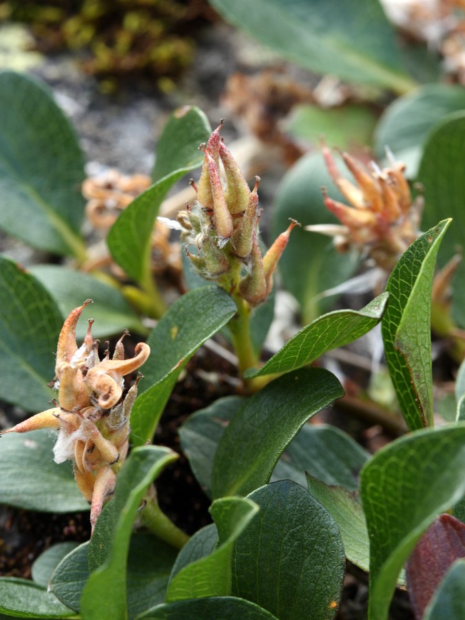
how far away is the pink-tipped capsule at (218, 202) from the camera in this shot
Report lengths in cm. -> The camera is separated from the pink-tipped capsule at (218, 202) by 6.4 cm.
What's the range from the camera to the green stem at (245, 344)? Report lengths in cm. -> The distance between the lens and the green stem at (245, 344) is 7.9 cm.
